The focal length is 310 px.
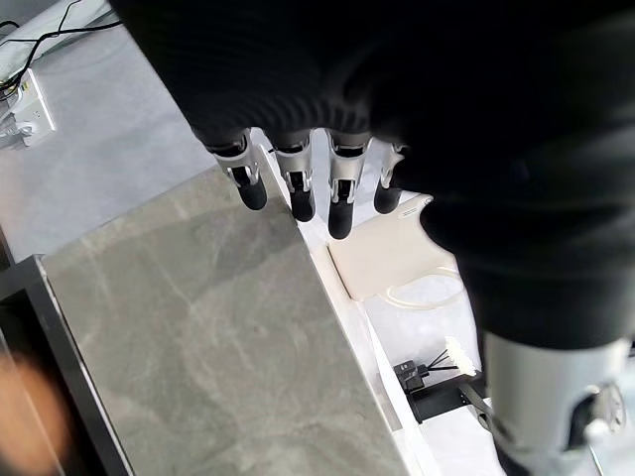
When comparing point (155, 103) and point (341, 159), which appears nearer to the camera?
point (341, 159)

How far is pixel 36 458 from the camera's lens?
21.3 cm

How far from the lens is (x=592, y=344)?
6.0 cm

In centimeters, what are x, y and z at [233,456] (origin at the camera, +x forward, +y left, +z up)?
(19.5, 5.7, -12.5)

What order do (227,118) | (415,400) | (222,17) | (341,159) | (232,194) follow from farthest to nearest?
(415,400) > (232,194) > (341,159) > (227,118) > (222,17)

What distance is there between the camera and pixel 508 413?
0.262ft

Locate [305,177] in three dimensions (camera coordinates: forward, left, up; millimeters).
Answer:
(158, 10, 42)

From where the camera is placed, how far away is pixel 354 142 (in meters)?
0.130

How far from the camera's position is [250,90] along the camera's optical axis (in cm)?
6.8

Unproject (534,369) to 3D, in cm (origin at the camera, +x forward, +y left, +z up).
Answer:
(6.8, -4.6, -2.4)

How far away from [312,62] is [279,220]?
0.441ft

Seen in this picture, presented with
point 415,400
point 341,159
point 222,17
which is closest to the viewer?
point 222,17

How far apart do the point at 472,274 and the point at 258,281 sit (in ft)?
0.490

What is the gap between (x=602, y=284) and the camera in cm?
5.4

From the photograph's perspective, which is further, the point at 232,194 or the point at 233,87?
the point at 232,194

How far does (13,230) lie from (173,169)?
388 mm

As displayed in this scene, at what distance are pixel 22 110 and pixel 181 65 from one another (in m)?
0.909

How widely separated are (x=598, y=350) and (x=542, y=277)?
2.1 centimetres

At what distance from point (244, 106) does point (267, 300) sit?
0.139 m

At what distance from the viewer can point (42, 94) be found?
655 mm

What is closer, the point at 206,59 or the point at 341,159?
the point at 206,59

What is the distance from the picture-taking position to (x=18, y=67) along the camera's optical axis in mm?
648

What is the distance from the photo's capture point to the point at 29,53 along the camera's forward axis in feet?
2.125
